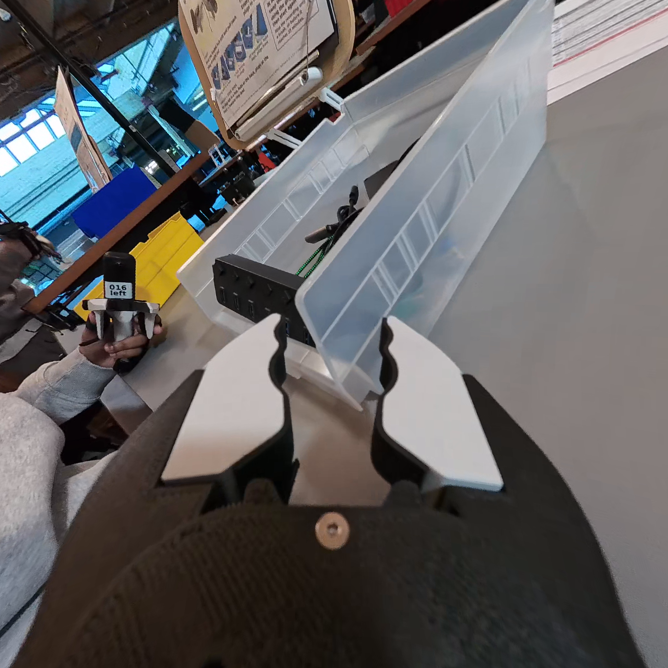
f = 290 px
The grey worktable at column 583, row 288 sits 0.154 m from the camera.
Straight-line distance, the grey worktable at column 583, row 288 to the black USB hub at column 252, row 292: 0.200 m.
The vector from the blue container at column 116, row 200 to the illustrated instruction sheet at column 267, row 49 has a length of 0.854 m.
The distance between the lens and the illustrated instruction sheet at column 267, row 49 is 0.416 m.
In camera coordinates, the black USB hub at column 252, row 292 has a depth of 0.205 m.
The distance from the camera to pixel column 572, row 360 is 0.136 m.
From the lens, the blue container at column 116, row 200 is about 0.976 m away.
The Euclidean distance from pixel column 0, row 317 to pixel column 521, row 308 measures 1.463 m.
